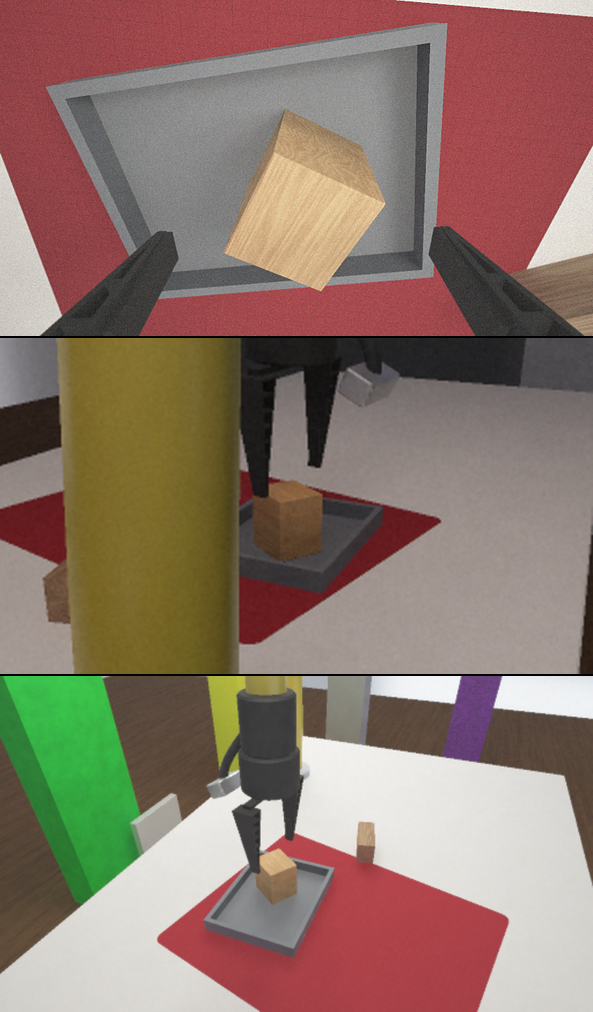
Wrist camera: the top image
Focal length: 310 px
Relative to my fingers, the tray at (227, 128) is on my left.
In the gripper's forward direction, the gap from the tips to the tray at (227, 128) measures 7.5 cm.
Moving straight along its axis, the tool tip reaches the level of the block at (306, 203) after 1.1 cm.
